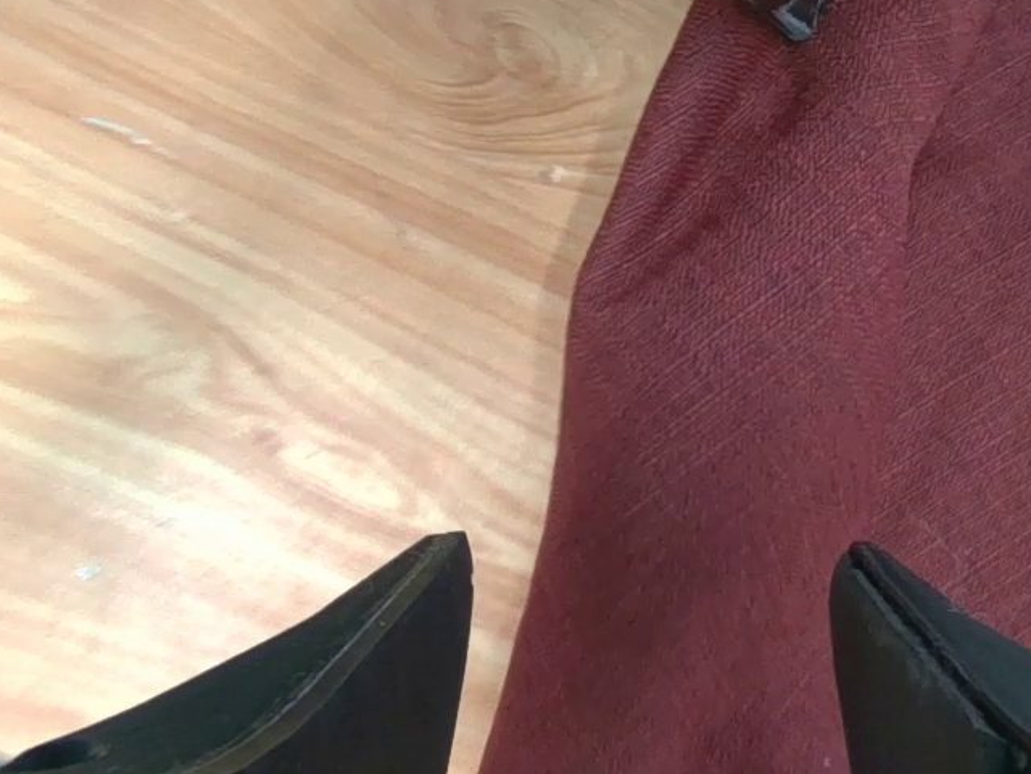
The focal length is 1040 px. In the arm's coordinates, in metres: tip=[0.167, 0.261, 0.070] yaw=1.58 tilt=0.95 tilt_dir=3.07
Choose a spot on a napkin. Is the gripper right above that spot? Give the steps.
Napkin: pixel (1012, 308)
Where the gripper would land: (617, 555)
Gap right in the image ≈ 0.083 m
Gap up in the image ≈ 0.051 m
Image right, in the arm's axes = (cos(yaw), sin(yaw)) = (cos(1.58), sin(1.58)) = (-0.009, 1.000)
Image up, in the arm's axes = (-sin(yaw), cos(yaw)) = (-1.000, -0.009)
Move = gap right × image right + gap up × image up = 0.083 × (-0.009, 1.000) + 0.051 × (-1.000, -0.009) = (-0.052, 0.083) m
Goal = tip + move = (0.167, 0.261) + (-0.052, 0.083) = (0.115, 0.344) m
Length of the move = √((-0.052)² + 0.083²) = 0.098 m
Lined up (within 0.02 m)? 0.098 ≥ 0.02, so no
